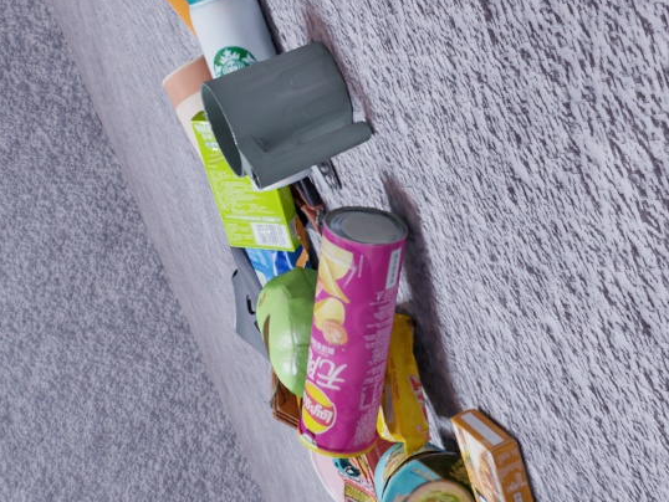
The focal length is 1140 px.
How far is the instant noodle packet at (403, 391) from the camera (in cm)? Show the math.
Opposite edges: (395, 313), (412, 451)
Physical span across the view ~ 12.8 cm
Span in the image = sqrt((412 - 395)**2 + (451 - 313)**2) = 139 px
Depth = focal length * physical span / span in the image = 1140 * 12.8 / 139 = 105.0 cm
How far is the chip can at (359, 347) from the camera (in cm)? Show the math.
Opposite edges: (368, 207), (333, 456)
Physical span across the view ~ 21.2 cm
Span in the image = sqrt((368 - 333)**2 + (456 - 207)**2) = 251 px
Depth = focal length * physical span / span in the image = 1140 * 21.2 / 251 = 96.3 cm
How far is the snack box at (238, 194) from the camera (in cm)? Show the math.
Opposite edges: (203, 111), (249, 249)
Physical span across the view ~ 15.1 cm
Span in the image = sqrt((249 - 203)**2 + (249 - 111)**2) = 145 px
Depth = focal length * physical span / span in the image = 1140 * 15.1 / 145 = 118.7 cm
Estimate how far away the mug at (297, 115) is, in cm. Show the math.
Opposite edges: (220, 147), (345, 80)
Physical span across the view ~ 11.6 cm
Span in the image = sqrt((345 - 220)**2 + (147 - 80)**2) = 142 px
Depth = focal length * physical span / span in the image = 1140 * 11.6 / 142 = 93.1 cm
